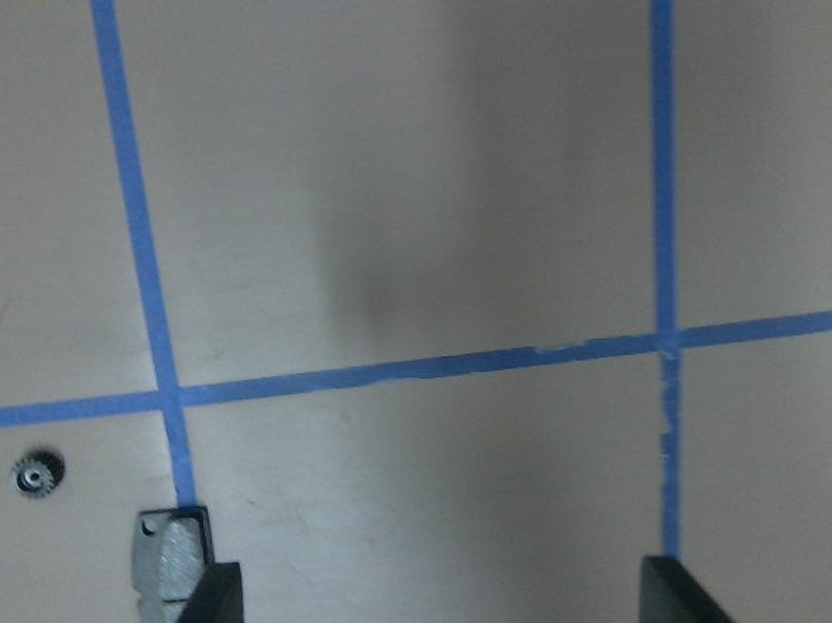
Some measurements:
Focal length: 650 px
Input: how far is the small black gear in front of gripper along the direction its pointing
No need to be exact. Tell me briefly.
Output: Around 15 centimetres forward.
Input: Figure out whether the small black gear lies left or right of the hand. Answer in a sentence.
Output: I'd say left.
